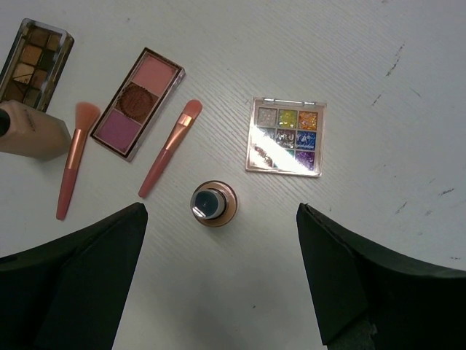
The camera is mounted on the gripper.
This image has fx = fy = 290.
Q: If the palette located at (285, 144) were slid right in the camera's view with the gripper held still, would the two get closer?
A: No.
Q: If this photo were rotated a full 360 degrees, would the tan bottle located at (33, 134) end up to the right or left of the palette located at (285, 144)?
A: Left.
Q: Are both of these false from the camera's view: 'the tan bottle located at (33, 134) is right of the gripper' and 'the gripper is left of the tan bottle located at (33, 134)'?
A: Yes.
